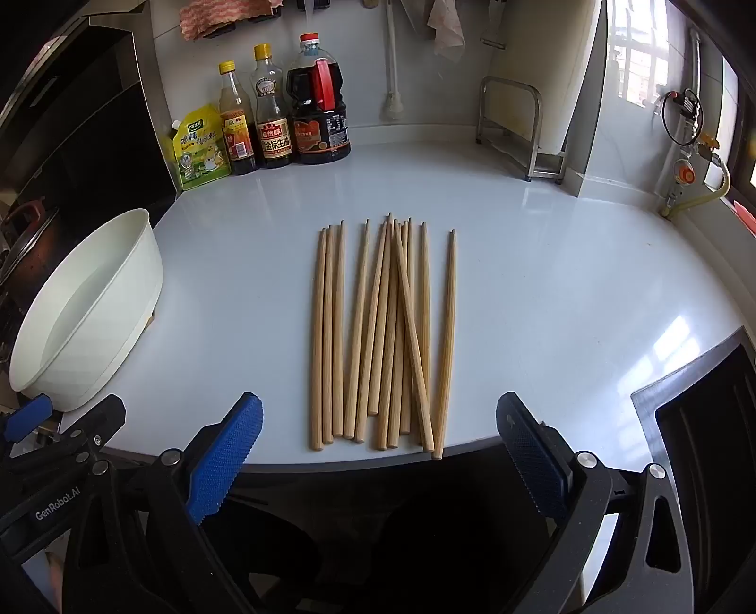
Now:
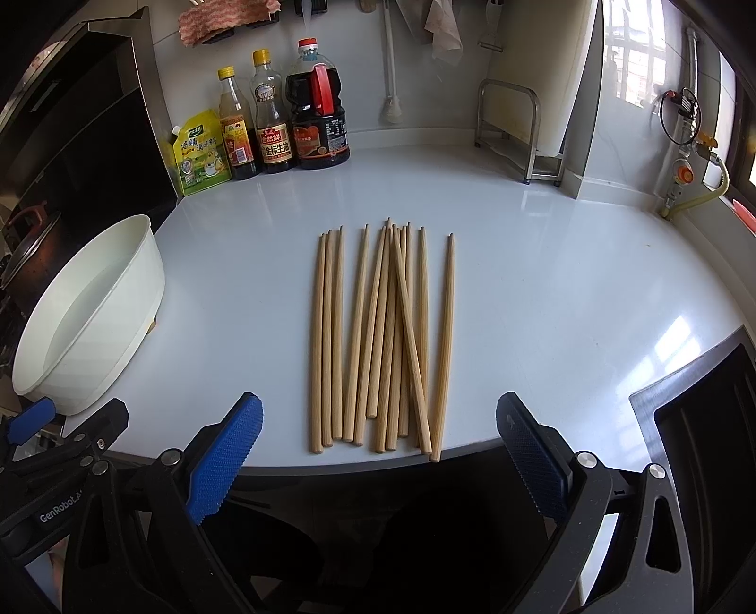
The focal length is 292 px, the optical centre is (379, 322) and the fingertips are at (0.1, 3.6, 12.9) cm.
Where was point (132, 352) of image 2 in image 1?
[129, 347]
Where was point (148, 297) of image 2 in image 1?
[145, 293]
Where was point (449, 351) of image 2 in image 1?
[451, 348]
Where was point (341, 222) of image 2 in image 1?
[342, 217]
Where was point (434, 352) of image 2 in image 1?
[436, 349]
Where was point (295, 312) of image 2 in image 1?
[296, 309]
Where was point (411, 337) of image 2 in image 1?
[413, 334]
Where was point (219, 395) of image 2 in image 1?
[219, 393]
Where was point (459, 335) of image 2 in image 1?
[465, 334]
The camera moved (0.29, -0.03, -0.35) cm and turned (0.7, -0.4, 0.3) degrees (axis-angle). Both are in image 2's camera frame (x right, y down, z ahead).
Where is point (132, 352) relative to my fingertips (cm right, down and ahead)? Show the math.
Same point in image 1: (129, 347)
Lens distortion: too large to triangulate
Depth: about 21.2 cm
Right of the camera: about -24.8 cm
Down from the camera: about 2.9 cm
Offset = (right, down, depth) - fingertips = (-24.8, 2.9, 21.2) - (0.1, 3.6, 12.9) = (-24.9, -0.7, 8.3) cm
Between the fingers? no
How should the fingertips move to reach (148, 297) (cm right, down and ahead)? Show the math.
Same point in image 1: (145, 293)
Lens distortion: too large to triangulate
Depth: about 23.1 cm
Right of the camera: about -24.0 cm
Down from the camera: about -2.6 cm
Offset = (right, down, depth) - fingertips = (-24.0, -2.6, 23.1) - (0.1, 3.6, 12.9) = (-24.1, -6.2, 10.2) cm
Between the fingers? no
